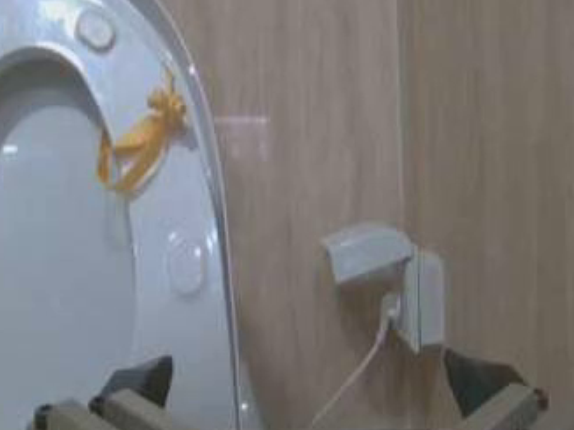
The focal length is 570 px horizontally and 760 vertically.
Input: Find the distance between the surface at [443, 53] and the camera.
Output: The camera is 27.9 inches from the surface at [443, 53].
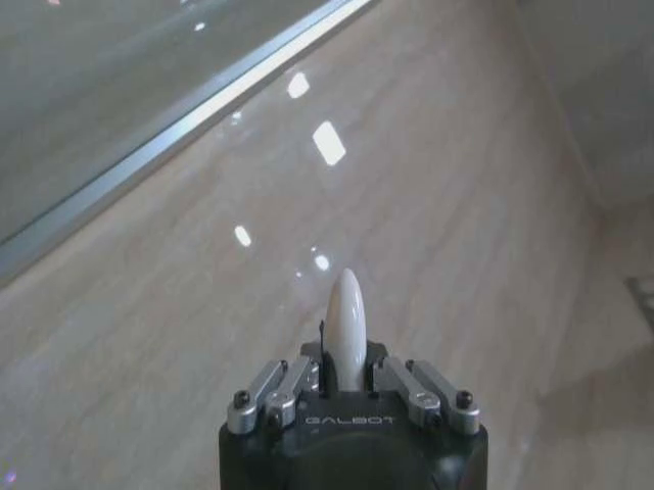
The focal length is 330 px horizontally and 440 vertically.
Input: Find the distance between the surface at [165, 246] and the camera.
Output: The camera is 17.0 inches from the surface at [165, 246].
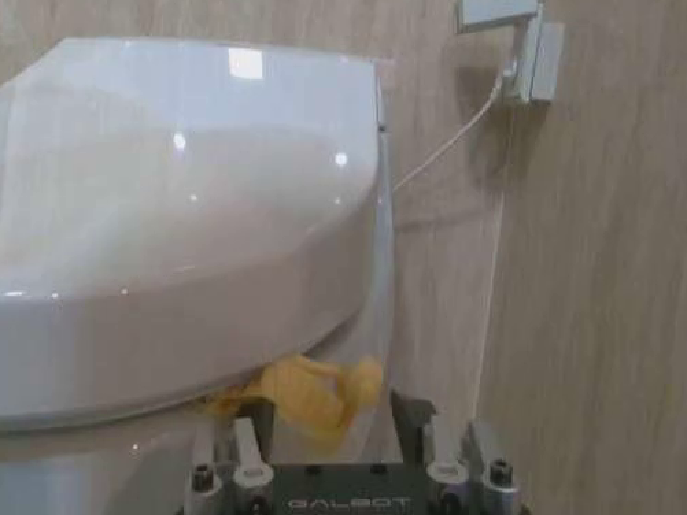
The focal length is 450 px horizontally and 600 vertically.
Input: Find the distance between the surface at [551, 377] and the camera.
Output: The camera is 22.7 inches from the surface at [551, 377].
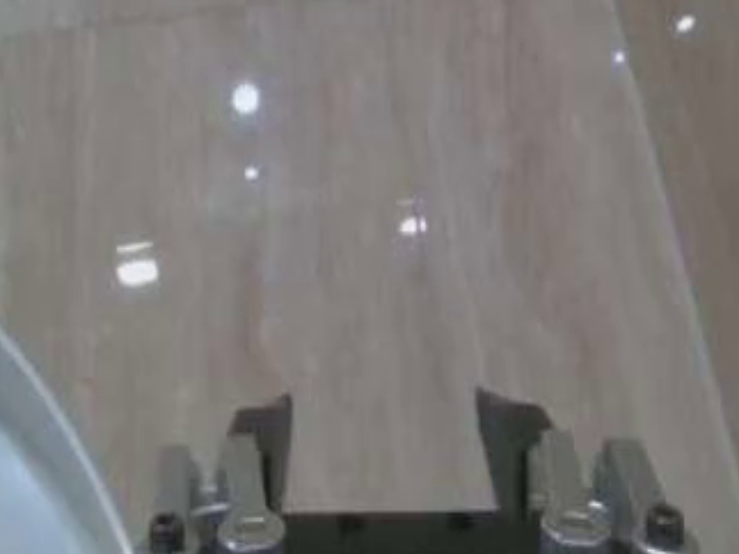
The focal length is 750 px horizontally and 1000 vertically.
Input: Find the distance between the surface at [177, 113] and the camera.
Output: The camera is 25.9 inches from the surface at [177, 113].
